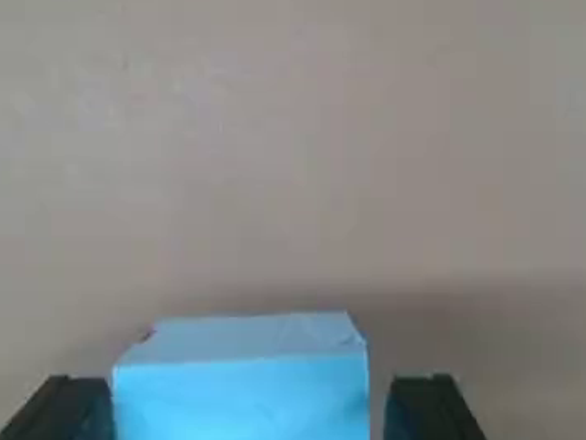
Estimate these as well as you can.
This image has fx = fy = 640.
The range from the camera to pixel [352, 161] is 21.0 cm.
The z-distance from the camera to pixel [150, 70] is 20.8 cm.
The distance between the lens and pixel [312, 150] is 21.0 cm.
Looking through the camera, pixel [183, 311] is about 21.1 cm away.
